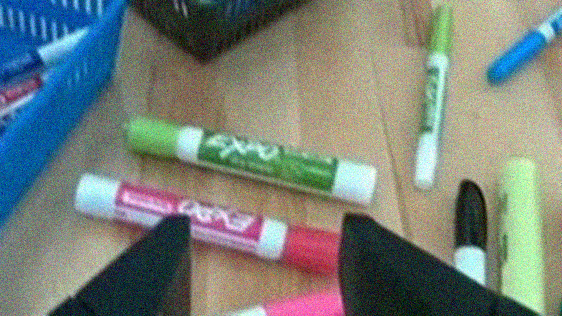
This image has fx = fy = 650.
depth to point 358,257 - 98 millimeters.
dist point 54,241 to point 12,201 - 26 millimeters.
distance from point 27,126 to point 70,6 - 101 millimeters.
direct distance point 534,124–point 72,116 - 238 millimeters.
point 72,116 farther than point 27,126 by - 55 millimeters.
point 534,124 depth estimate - 352 millimeters.
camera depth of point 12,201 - 277 millimeters.
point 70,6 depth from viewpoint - 325 millimeters.
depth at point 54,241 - 276 millimeters.
